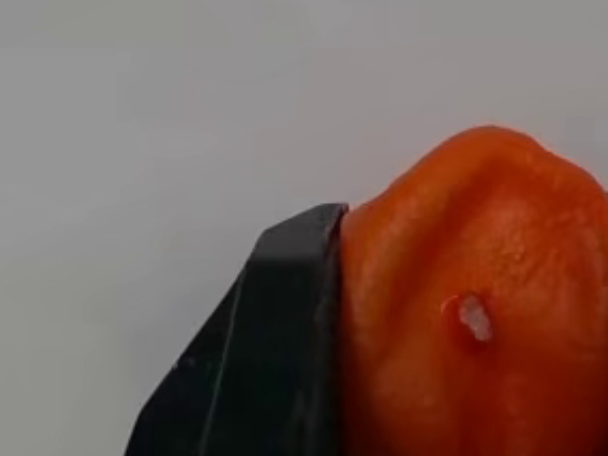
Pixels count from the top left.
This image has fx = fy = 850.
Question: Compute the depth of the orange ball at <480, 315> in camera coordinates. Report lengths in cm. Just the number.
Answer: 8.0

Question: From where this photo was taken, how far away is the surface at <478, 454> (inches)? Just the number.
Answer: 3.1

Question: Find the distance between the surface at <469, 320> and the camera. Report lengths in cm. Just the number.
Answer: 8.0

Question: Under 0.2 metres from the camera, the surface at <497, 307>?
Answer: Yes

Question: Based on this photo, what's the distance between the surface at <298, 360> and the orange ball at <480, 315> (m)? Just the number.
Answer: 0.022

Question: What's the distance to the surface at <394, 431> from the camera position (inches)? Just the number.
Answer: 3.1

